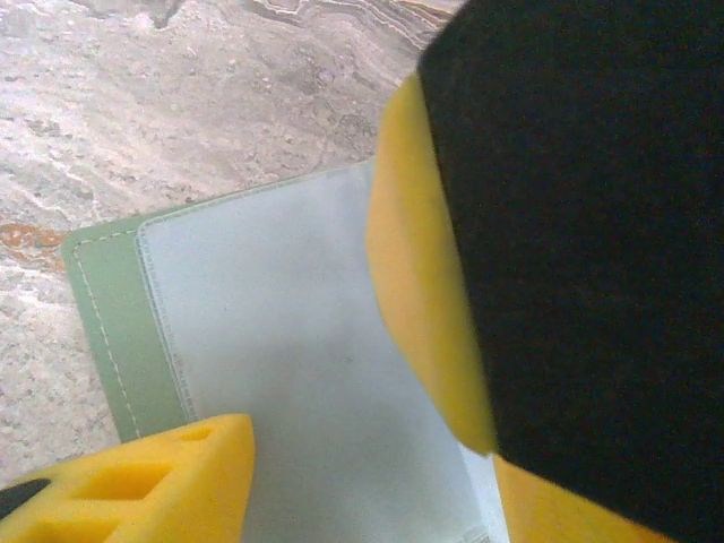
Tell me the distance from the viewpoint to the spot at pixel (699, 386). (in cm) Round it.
3
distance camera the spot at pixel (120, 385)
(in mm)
101
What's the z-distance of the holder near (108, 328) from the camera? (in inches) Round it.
4
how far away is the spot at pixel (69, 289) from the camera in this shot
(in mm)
104
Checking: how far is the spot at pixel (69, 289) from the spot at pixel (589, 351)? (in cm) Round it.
11
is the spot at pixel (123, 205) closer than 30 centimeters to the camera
yes
